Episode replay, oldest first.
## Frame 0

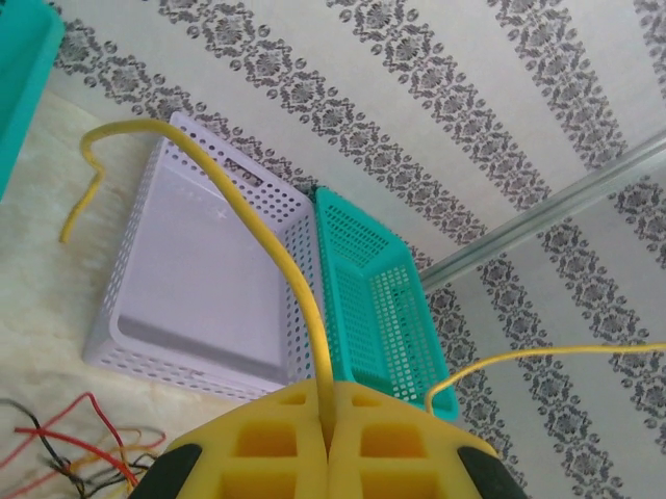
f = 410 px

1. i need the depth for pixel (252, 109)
22.0 in.
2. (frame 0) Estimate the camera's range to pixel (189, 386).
16.2 in.
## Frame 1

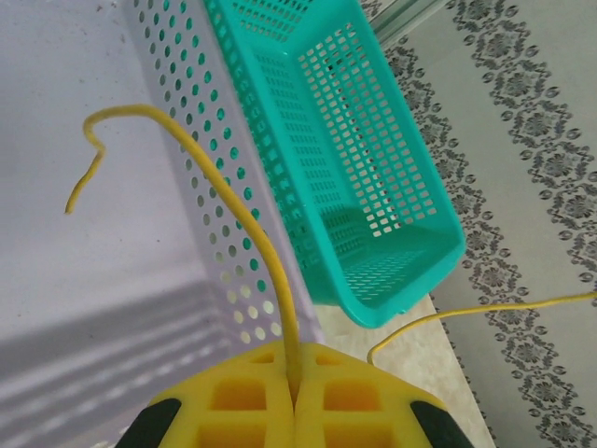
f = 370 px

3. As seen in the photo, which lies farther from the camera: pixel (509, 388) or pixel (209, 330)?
Pixel (509, 388).
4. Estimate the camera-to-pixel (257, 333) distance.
9.6 in.
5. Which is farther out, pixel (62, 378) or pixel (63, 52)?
Pixel (63, 52).
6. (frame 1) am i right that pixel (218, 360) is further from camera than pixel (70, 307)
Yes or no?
Yes.
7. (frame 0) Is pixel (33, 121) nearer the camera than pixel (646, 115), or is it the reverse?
Pixel (33, 121).
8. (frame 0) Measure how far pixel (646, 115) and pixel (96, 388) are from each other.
33.8 in.
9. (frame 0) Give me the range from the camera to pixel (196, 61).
19.6 in.
